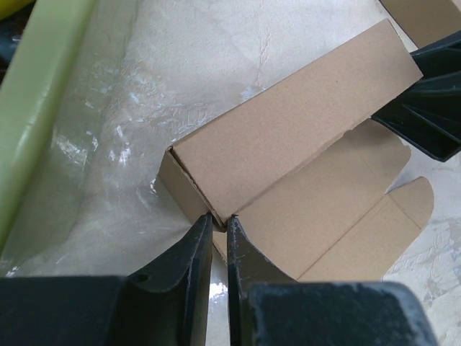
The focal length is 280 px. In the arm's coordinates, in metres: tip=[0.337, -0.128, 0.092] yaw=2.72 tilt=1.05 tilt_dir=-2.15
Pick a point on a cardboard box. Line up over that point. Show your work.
Cardboard box: at (311, 203)
Where the gripper would land: (195, 223)
Gap right in the image ≈ 0.106 m
Gap up in the image ≈ 0.019 m
Image right, in the arm's axes = (cos(yaw), sin(yaw)) = (cos(2.72), sin(2.72)) = (-0.912, 0.409)
Image up, in the arm's axes = (-sin(yaw), cos(yaw)) = (-0.409, -0.912)
Move = gap right × image right + gap up × image up = 0.106 × (-0.912, 0.409) + 0.019 × (-0.409, -0.912) = (-0.104, 0.026) m
Goal = tip + move = (0.337, -0.128) + (-0.104, 0.026) = (0.233, -0.102) m
Length of the move = √((-0.104)² + 0.026²) = 0.107 m
Lined up to begin with (within 0.02 m)? 0.107 ≥ 0.02, so no
